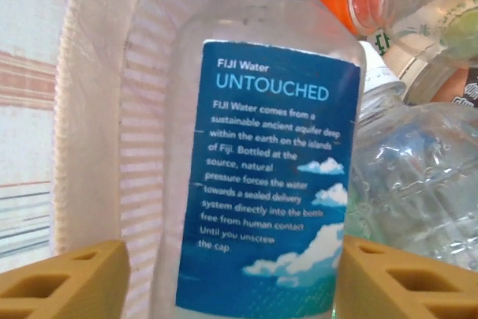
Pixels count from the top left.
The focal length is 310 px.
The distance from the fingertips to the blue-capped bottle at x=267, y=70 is 56 mm.
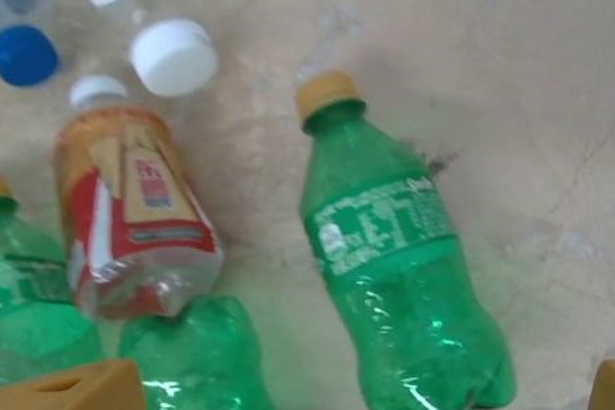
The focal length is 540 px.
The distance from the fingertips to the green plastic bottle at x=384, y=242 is 114 mm.
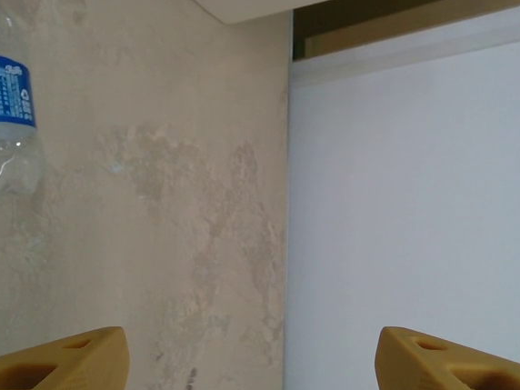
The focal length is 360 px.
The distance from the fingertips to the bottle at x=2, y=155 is 219 mm.
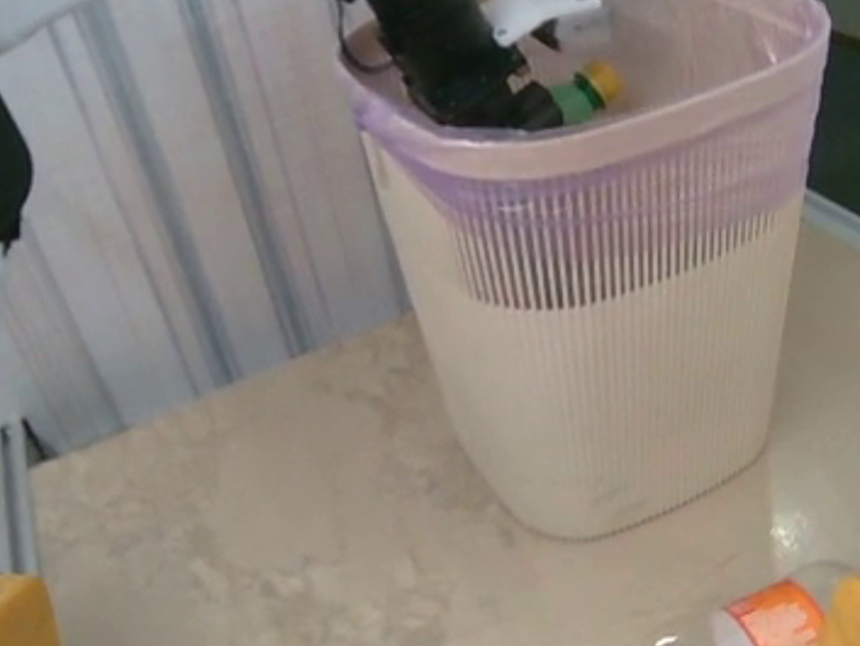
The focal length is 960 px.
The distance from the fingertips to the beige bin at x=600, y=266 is 406 mm.
